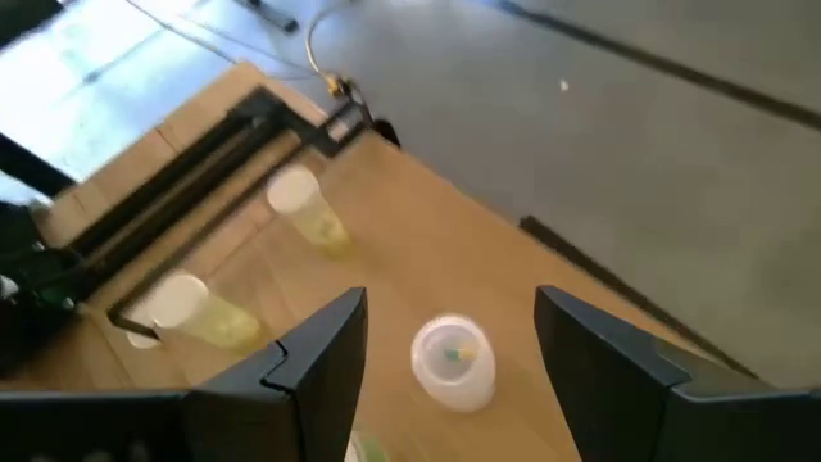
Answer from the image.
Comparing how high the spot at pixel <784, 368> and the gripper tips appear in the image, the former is lower.
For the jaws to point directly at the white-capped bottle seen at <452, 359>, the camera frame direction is down.
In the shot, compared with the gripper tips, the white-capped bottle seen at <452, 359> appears lower.
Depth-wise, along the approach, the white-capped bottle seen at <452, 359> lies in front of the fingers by 86 mm.
